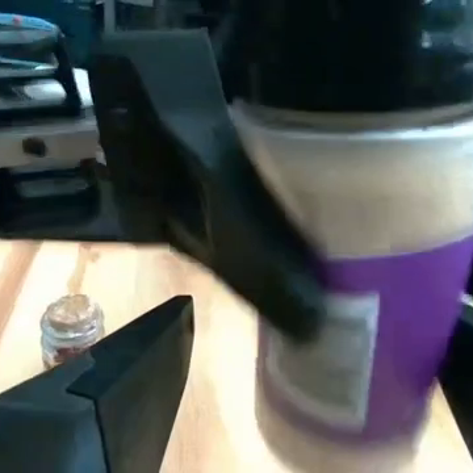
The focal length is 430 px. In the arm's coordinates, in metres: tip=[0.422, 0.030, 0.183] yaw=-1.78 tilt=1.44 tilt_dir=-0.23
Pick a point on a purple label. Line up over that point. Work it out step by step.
Purple label: pixel (347, 385)
Where the gripper would land: below the image
Error right in the image: about 0.003 m
Error up in the image: about -0.031 m, ignoring height (the point only appears above the landing spot because of the viewpoint)
Image right, in the arm's axes = (cos(yaw), sin(yaw)) = (cos(-1.78), sin(-1.78)) = (-0.208, -0.978)
Image up, in the arm's axes = (-sin(yaw), cos(yaw)) = (0.978, -0.208)
Move = error right * image right + error up * image up = 0.003 * (-0.208, -0.978) + (-0.031) * (0.978, -0.208) = (-0.031, 0.004) m
Target = tip + move = (0.422, 0.030) + (-0.031, 0.004) = (0.391, 0.034) m
Length of the move = sqrt((-0.031)^2 + 0.004^2) = 0.031 m
Lined up already (within 0.02 m)? 0.031 >= 0.02, so no
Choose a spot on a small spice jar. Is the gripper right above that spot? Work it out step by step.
Small spice jar: pixel (72, 317)
Where the gripper would land: below the image
Error right in the image: about -0.121 m
Error up in the image: about 0.125 m
Image right, in the arm's axes = (cos(yaw), sin(yaw)) = (cos(-1.78), sin(-1.78)) = (-0.208, -0.978)
Image up, in the arm's axes = (-sin(yaw), cos(yaw)) = (0.978, -0.208)
Move = error right * image right + error up * image up = -0.121 * (-0.208, -0.978) + 0.125 * (0.978, -0.208) = (0.147, 0.092) m
Target = tip + move = (0.422, 0.030) + (0.147, 0.092) = (0.569, 0.122) m
Length of the move = sqrt(0.147^2 + 0.092^2) = 0.173 m
Lined up (within 0.02 m)? 0.173 >= 0.02, so no
